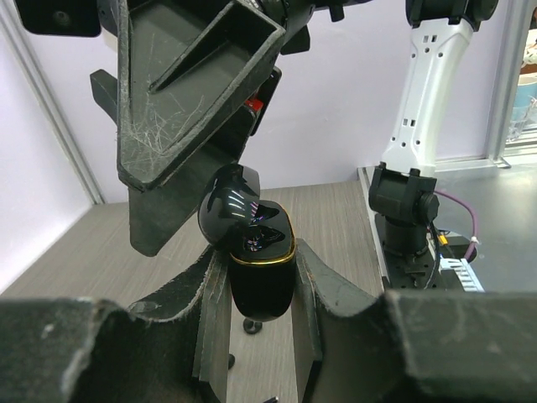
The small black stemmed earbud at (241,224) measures 24 millimeters across.
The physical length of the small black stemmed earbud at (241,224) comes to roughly 55 millimeters.
